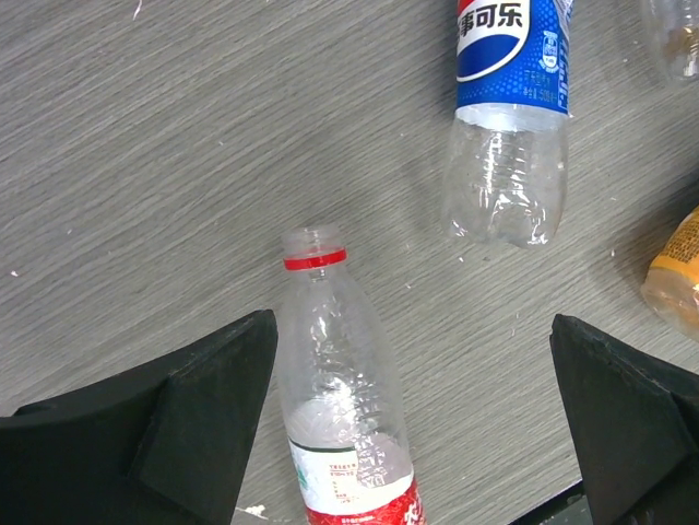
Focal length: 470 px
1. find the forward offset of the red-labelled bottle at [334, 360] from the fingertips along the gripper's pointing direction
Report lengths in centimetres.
About 3 centimetres.
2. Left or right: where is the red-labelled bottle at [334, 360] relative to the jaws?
Left.
